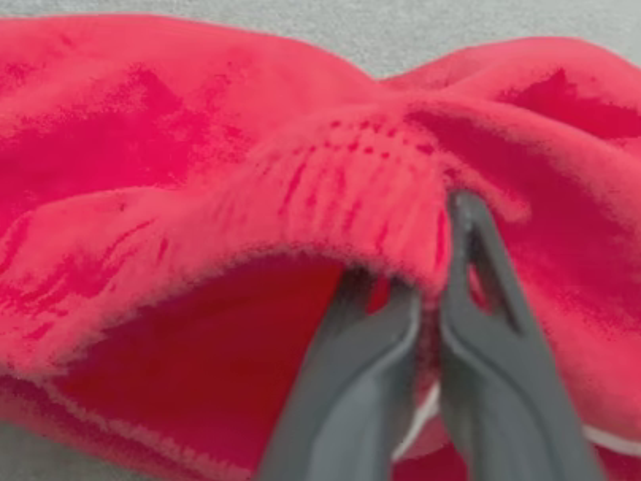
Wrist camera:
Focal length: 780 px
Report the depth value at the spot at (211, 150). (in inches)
6.5 inches
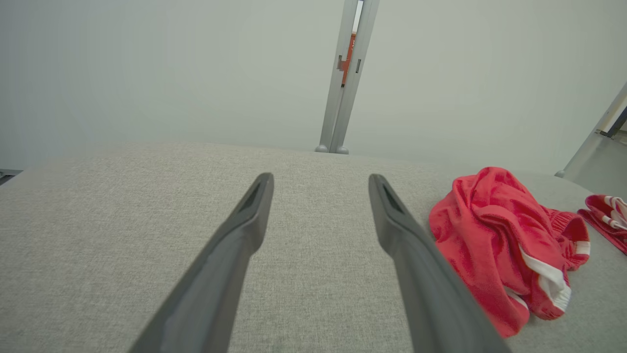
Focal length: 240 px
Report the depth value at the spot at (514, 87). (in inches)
28.2 inches
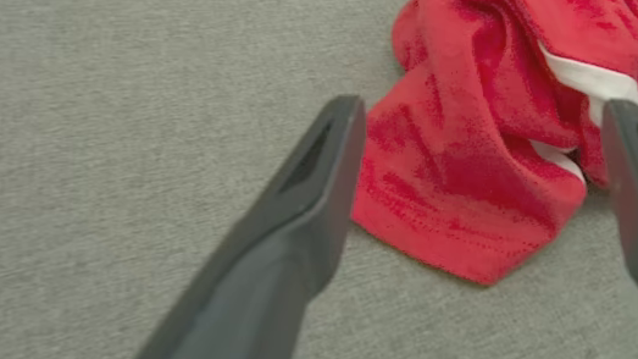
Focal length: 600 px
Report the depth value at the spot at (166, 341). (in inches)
2.8 inches
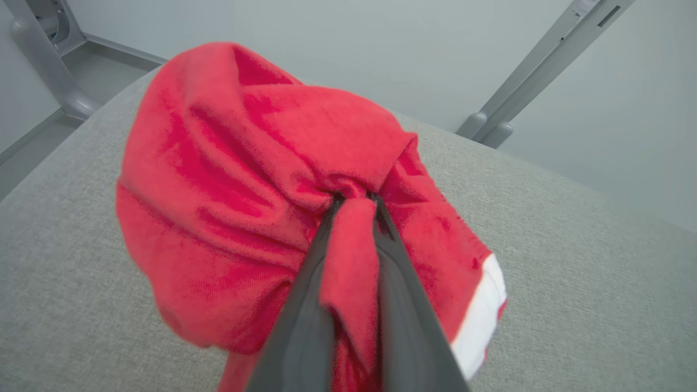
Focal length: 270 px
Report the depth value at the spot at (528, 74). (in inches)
19.6 inches
